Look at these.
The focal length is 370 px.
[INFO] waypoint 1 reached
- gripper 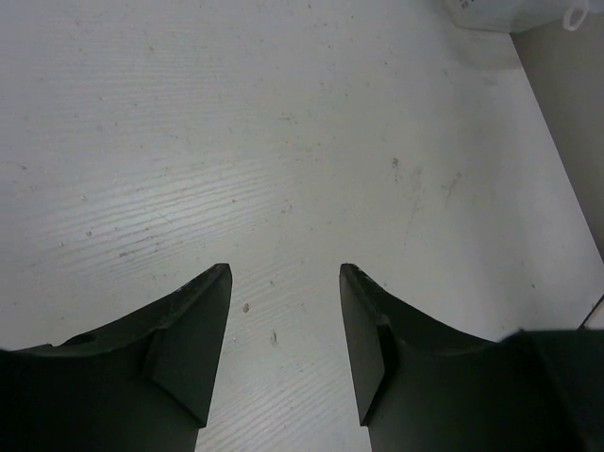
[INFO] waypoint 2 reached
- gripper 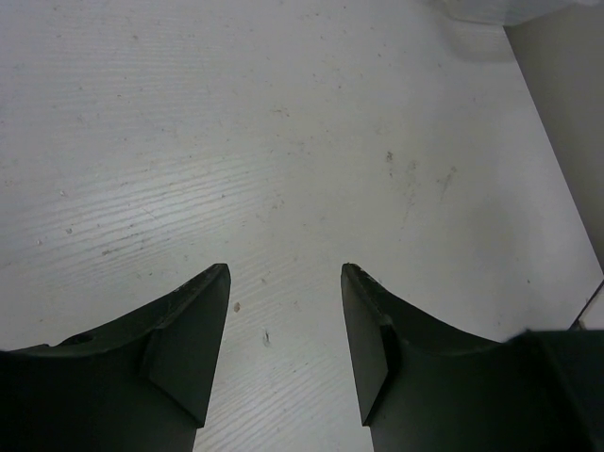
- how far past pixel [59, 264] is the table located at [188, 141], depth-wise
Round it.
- About 0.05 m.
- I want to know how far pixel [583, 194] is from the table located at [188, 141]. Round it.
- About 0.63 m.
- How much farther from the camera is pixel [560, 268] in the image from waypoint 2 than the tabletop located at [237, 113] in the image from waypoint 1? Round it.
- 0.22 m.
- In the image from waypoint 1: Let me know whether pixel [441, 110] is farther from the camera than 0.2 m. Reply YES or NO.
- YES.
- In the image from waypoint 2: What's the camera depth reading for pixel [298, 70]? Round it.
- About 0.29 m.
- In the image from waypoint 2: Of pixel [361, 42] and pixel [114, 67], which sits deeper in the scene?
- Pixel [361, 42].
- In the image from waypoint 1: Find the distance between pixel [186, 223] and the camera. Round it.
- About 0.22 m.
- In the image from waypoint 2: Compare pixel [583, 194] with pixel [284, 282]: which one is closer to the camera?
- Pixel [284, 282].
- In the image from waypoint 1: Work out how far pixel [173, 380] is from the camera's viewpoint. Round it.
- About 0.09 m.
